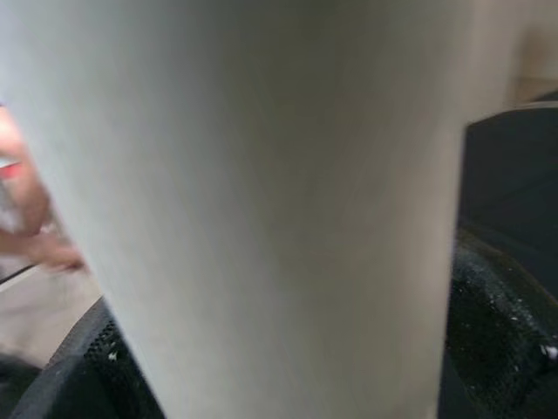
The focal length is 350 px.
### Depth reading at the leg at pixel (279, 210)? Answer in inches. Leave out the unit.
1.9

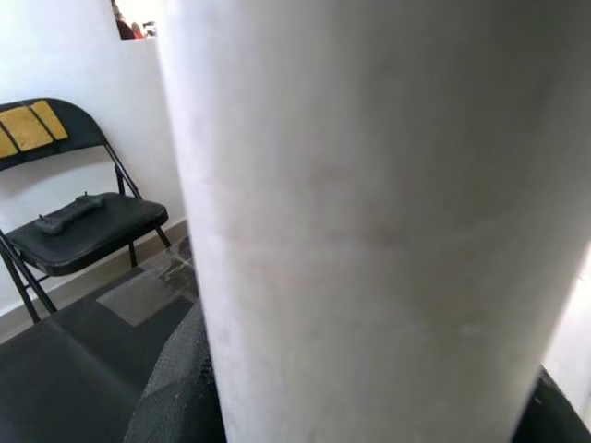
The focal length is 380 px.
### Depth reading at the leg at pixel (368, 221)? Answer in inches. Leave out the unit.
1.9

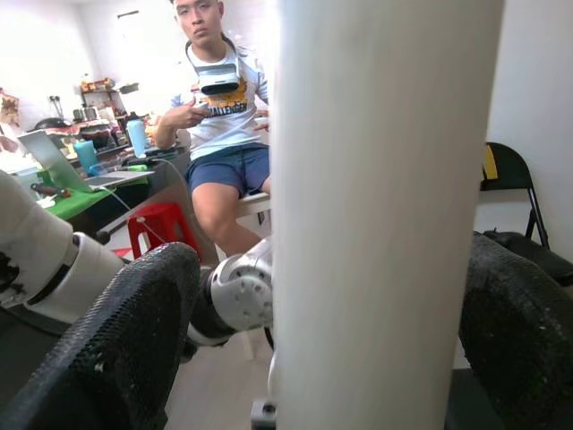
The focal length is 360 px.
### Depth reading at the leg at pixel (385, 216)? Answer in inches. Leave out the unit.
2.3

